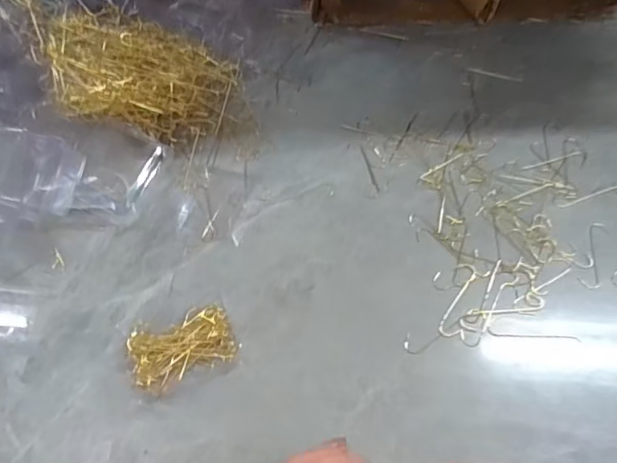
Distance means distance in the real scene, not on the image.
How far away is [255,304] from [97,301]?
0.12 meters

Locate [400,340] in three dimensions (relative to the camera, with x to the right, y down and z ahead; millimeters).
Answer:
(64, 76, 375)

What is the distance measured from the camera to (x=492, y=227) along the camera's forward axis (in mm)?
432

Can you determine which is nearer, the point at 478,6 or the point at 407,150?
the point at 407,150

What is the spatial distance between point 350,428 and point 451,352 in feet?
0.29

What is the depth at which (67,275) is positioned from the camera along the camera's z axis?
1.366 ft

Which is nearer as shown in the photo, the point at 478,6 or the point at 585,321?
the point at 585,321

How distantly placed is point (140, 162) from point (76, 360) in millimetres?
183

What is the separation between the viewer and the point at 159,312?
39.1cm

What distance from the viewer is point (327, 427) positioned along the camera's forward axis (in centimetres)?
33.8

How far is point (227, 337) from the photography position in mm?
370

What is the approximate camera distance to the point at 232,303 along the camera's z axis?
39.5 centimetres

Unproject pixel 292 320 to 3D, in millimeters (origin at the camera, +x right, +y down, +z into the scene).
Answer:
(-11, 64, 385)

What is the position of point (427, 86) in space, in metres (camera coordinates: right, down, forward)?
(0.121, -0.147, 0.543)

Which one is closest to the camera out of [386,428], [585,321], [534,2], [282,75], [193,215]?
[386,428]

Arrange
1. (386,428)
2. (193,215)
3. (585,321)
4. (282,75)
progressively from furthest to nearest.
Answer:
(282,75) → (193,215) → (585,321) → (386,428)

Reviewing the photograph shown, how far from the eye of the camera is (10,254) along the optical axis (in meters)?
0.43

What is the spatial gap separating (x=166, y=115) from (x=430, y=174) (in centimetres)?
24.0

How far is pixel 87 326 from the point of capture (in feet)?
1.27

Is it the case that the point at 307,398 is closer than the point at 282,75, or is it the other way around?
the point at 307,398

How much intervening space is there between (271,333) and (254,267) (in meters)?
0.06

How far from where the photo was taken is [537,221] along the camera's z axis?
43.4 centimetres
